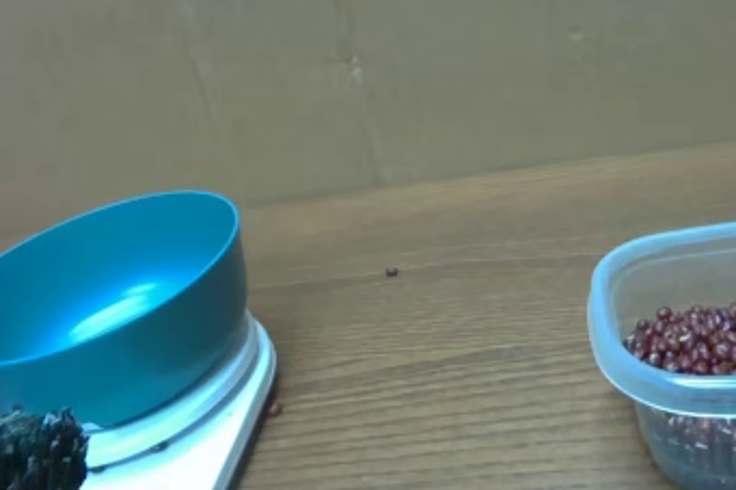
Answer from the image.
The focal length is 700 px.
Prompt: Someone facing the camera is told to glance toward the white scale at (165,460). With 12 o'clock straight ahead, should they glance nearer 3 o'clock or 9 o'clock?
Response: 3 o'clock

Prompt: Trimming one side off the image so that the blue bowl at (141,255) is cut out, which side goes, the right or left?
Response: left

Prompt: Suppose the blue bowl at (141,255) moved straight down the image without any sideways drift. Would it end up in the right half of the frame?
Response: no

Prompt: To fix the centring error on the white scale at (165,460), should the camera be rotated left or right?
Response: left

